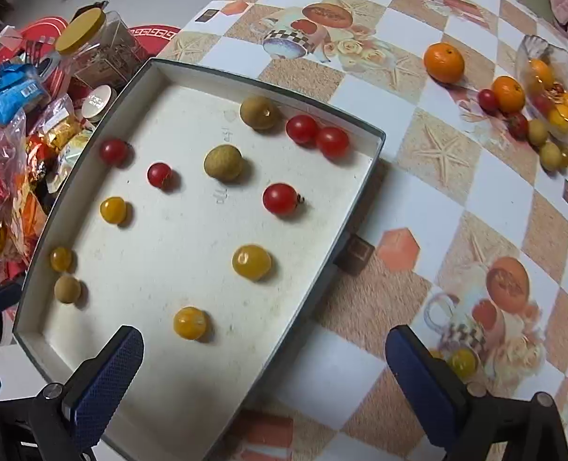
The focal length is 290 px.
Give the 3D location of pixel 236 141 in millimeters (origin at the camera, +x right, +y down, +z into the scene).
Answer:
(-35, -68, 212)

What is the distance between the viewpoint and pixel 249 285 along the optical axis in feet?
0.626

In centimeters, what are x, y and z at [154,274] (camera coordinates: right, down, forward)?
(-9.5, 3.2, 19.7)

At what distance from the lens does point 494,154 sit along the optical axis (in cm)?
19.6

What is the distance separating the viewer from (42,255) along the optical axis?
0.612 feet

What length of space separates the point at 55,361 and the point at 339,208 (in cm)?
27.9

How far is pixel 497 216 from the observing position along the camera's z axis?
0.187m

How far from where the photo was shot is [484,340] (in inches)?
6.72

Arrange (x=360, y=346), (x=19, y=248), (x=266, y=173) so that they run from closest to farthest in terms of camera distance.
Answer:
(x=360, y=346) < (x=266, y=173) < (x=19, y=248)

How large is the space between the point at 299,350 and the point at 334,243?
0.259 ft

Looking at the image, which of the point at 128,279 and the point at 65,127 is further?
the point at 65,127

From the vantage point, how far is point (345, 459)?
0.164 m

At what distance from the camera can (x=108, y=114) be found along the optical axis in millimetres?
199

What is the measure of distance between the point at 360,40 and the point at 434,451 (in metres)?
0.364

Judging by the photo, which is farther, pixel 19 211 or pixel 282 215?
pixel 19 211

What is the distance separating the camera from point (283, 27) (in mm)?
239

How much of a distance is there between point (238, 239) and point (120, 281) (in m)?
0.101

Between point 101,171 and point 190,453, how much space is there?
9.88 inches

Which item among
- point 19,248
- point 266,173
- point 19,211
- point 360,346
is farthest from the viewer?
point 19,248

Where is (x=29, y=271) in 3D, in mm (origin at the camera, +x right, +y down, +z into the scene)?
(-218, 32, 177)

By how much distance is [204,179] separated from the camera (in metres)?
0.208

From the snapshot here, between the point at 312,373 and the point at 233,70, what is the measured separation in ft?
0.844

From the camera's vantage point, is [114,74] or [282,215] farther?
[114,74]
